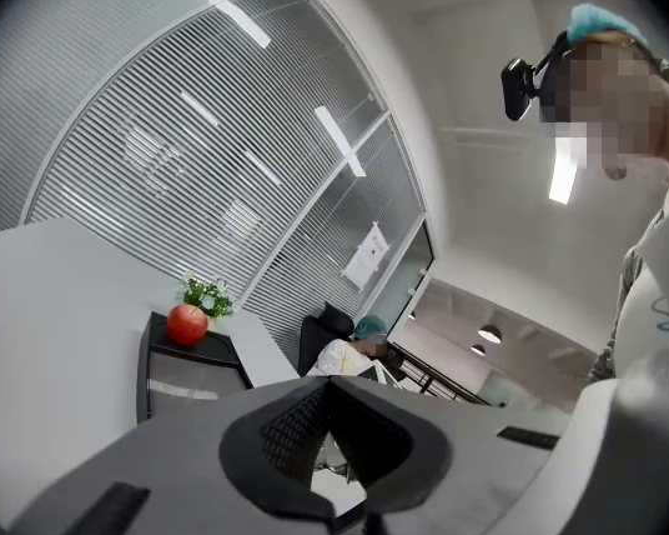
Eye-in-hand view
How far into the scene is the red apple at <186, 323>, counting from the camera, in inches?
11.1 inches
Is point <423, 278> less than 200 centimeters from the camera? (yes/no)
no
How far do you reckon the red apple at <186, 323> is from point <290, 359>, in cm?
118.3 centimeters
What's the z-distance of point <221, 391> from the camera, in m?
0.264 meters
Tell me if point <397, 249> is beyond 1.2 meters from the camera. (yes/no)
yes
